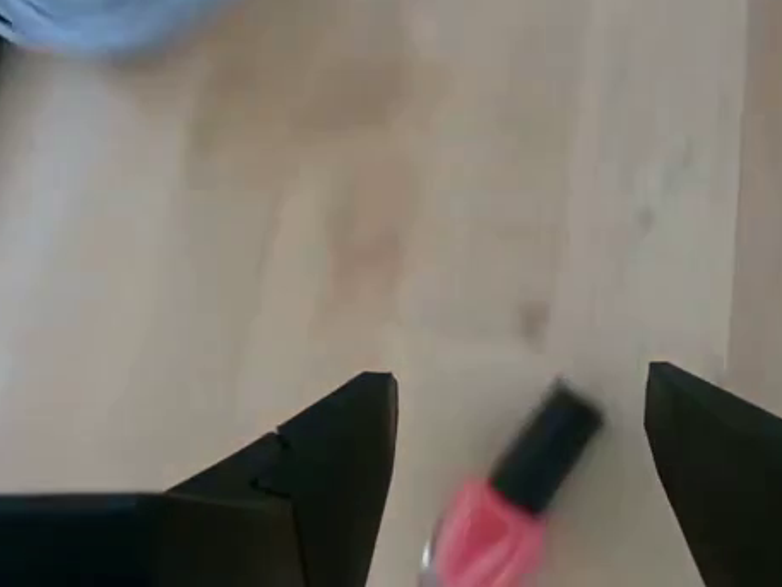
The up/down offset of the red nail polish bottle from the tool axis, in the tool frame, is 3.6 centimeters down.
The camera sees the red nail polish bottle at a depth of 13.3 centimeters.
